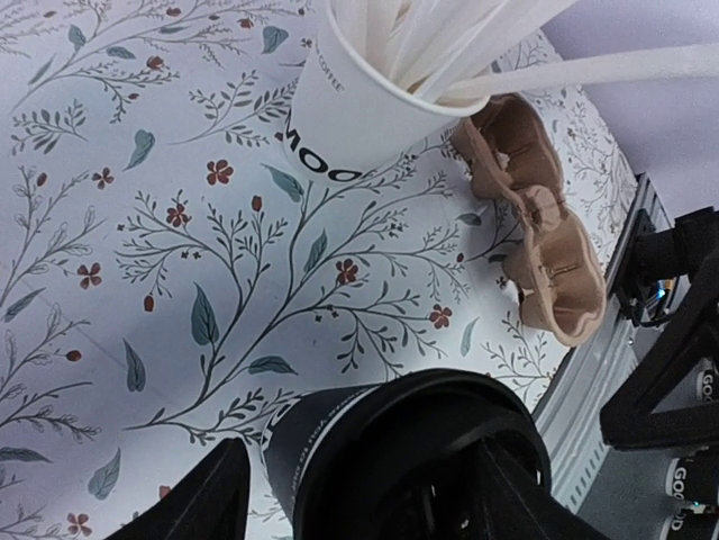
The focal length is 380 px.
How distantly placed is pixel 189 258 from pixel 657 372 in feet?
0.724

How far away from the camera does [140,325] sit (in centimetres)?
17.2

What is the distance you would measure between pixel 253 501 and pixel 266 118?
0.227 meters

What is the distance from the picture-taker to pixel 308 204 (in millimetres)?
229

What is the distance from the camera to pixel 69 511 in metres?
0.129

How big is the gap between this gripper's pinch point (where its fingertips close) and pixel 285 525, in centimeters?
13.2

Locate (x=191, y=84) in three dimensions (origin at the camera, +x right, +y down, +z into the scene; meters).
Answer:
(-0.105, -0.115, 0.212)

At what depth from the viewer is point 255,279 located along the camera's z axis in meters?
0.205

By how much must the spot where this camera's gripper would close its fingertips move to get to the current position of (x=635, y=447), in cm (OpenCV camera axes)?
(10.3, 1.6, 1.1)

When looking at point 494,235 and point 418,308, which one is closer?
point 418,308

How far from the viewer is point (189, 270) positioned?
0.622 ft

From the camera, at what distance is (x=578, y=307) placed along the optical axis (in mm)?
289

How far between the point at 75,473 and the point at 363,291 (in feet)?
0.640

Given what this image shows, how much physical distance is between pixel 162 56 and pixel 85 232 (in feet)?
0.416

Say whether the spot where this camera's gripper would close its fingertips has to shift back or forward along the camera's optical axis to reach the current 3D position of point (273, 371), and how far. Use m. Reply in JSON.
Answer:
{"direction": "forward", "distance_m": 0.104}

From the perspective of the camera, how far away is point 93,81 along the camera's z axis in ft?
0.598

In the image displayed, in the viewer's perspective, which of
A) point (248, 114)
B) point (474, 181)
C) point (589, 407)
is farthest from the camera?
point (589, 407)

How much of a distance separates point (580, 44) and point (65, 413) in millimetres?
743

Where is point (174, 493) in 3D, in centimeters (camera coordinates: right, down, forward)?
(-3.7, 4.7, 6.3)

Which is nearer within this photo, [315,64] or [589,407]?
[315,64]

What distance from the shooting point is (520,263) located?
265 millimetres

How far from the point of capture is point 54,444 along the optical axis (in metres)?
0.136

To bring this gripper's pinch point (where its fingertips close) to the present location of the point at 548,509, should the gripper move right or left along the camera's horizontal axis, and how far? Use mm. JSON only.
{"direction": "right", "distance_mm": 36}

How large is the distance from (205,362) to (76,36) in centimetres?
23.4

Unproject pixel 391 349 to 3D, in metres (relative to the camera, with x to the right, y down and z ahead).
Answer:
(0.022, 0.052, 0.232)

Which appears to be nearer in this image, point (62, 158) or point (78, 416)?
point (78, 416)

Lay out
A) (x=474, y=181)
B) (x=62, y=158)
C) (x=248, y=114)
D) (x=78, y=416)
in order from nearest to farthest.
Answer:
1. (x=78, y=416)
2. (x=62, y=158)
3. (x=248, y=114)
4. (x=474, y=181)
